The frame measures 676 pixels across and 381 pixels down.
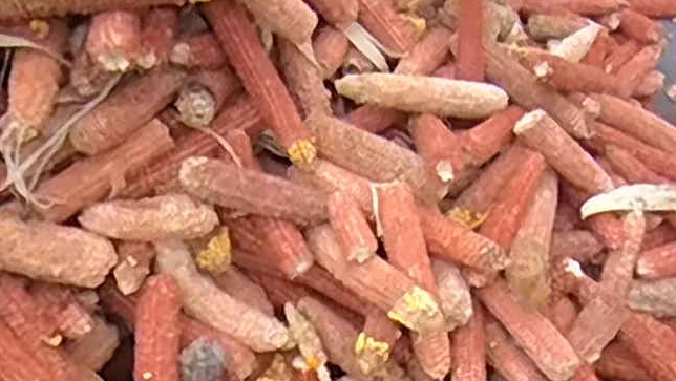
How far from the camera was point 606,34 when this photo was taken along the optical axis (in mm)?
944

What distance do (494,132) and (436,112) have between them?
2.18 inches

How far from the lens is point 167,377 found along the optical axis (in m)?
0.542

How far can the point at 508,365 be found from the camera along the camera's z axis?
1.950 ft

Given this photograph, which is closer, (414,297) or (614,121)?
(414,297)

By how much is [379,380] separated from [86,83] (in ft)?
1.043

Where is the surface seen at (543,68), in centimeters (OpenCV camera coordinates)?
(18.7, -11.1, 68.9)

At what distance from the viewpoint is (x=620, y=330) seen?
0.648 m

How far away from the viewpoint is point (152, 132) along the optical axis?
0.584 m

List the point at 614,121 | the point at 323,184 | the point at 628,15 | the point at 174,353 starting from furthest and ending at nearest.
the point at 628,15 > the point at 614,121 > the point at 323,184 > the point at 174,353

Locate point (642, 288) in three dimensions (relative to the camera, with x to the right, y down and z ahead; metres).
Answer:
(0.281, 0.090, 0.693)

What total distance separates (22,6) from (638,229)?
21.12 inches

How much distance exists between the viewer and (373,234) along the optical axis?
1.869ft

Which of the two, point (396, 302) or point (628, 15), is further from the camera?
point (628, 15)

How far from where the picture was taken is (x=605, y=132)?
786mm

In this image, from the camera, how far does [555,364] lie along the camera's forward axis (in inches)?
21.99

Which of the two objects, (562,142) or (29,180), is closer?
(29,180)

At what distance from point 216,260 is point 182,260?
0.083 feet

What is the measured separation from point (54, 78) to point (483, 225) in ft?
1.141

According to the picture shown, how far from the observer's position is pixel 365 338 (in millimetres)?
536

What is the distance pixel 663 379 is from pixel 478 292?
0.583ft

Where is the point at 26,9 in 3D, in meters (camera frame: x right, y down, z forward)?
(-0.196, -0.114, 0.505)

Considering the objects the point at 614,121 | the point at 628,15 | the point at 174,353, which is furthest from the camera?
the point at 628,15
